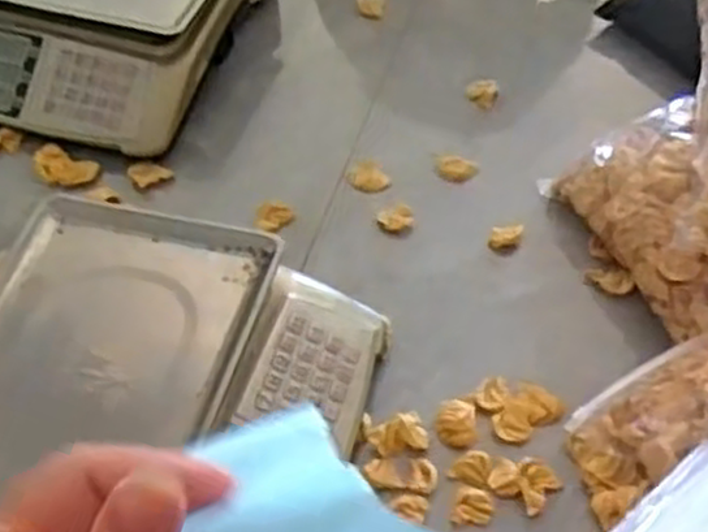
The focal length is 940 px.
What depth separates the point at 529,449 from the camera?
0.827 meters

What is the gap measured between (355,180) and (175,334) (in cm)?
31.4

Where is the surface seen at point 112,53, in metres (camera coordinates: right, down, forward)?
(-0.275, -0.240, 1.091)

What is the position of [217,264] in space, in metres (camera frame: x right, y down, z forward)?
(-0.122, 0.000, 0.841)

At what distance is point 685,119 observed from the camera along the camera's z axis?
0.929m

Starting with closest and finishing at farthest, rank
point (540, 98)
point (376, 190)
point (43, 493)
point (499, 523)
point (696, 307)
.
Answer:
point (43, 493) → point (499, 523) → point (696, 307) → point (376, 190) → point (540, 98)

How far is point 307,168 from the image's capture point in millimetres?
1053

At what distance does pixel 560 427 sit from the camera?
0.831 meters

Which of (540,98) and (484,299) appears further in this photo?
(540,98)

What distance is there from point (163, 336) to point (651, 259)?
1.477 ft

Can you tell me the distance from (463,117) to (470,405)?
1.258 ft

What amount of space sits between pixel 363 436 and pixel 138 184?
41.0cm

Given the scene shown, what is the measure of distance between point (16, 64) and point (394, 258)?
0.508 m

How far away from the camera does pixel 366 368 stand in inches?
33.57

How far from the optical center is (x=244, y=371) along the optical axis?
0.790 m

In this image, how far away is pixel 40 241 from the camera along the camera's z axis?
0.876 meters

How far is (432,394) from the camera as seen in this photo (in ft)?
2.873

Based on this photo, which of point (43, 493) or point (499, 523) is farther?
point (499, 523)

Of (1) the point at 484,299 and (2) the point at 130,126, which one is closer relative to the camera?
(1) the point at 484,299

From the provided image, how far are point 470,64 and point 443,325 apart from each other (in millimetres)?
386

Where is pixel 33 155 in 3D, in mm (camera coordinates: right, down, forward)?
(-364, -124, 1074)

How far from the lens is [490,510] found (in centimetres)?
78.9

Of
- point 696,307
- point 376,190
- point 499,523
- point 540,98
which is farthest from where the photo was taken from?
point 540,98
